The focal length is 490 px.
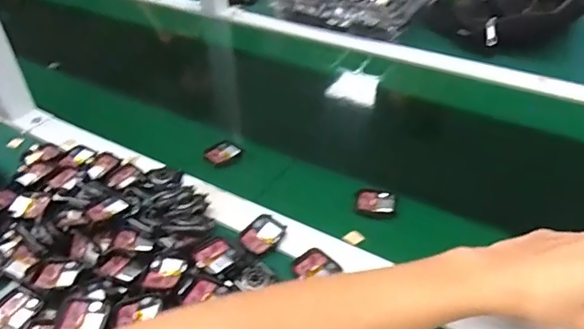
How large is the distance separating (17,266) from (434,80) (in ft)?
4.323

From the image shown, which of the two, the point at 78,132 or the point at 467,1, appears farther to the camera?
the point at 467,1

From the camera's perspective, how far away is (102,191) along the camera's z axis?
1.720 ft

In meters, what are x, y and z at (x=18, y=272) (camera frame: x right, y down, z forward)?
(-0.258, 0.102, 0.458)

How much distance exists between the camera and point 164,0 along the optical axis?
1.020 meters

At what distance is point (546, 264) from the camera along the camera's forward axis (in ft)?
1.222

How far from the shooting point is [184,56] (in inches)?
73.86

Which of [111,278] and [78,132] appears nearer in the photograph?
[111,278]

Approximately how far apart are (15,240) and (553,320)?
491 mm

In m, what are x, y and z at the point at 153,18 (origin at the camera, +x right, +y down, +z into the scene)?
(-0.470, -0.495, 1.642)

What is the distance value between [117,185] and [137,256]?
0.122 meters

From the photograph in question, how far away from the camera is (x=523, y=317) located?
1.182 ft

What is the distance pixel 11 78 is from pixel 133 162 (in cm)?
22.6

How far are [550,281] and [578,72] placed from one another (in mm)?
1287

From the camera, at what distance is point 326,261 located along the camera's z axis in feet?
1.510

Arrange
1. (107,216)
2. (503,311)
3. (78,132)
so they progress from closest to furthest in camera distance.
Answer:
(503,311), (107,216), (78,132)

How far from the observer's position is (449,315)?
1.142ft

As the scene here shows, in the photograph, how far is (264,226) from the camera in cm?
49.5

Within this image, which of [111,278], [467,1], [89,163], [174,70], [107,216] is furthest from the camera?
[174,70]

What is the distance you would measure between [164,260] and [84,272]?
7.4 centimetres

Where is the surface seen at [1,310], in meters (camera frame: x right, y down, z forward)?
(-0.260, 0.130, 0.434)

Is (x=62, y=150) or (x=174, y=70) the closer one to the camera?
(x=62, y=150)

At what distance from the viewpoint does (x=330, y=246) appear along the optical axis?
0.477 metres
